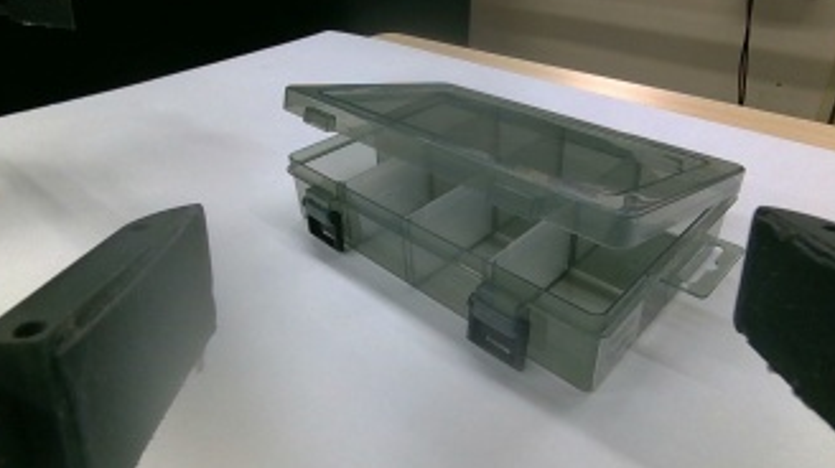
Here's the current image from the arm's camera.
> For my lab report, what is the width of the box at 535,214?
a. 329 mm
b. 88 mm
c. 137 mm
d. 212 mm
d
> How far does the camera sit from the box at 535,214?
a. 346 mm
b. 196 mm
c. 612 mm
b
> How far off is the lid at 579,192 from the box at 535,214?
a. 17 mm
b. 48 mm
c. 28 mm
a
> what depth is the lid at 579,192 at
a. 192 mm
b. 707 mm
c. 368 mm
a
